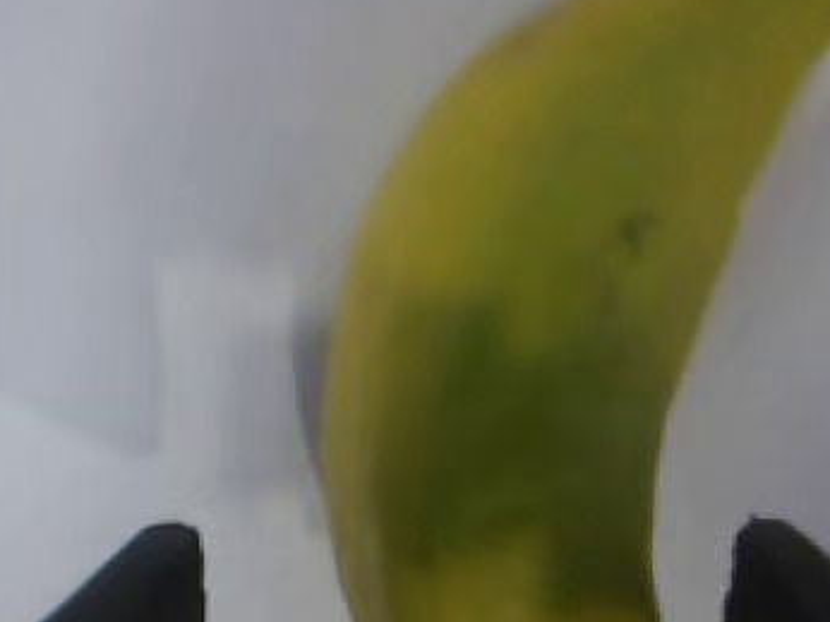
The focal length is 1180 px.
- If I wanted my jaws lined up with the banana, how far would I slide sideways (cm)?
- right: 0.7 cm
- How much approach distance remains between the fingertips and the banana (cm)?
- 0.7 cm
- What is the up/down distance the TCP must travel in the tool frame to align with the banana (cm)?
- up: 3.7 cm
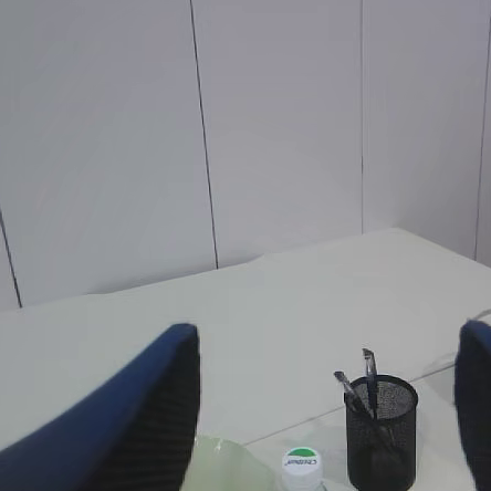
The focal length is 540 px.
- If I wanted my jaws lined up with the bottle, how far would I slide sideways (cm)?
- left: 1.5 cm
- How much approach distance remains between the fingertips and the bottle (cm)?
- 21.0 cm
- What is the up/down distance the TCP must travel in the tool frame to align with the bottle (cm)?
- down: 26.1 cm
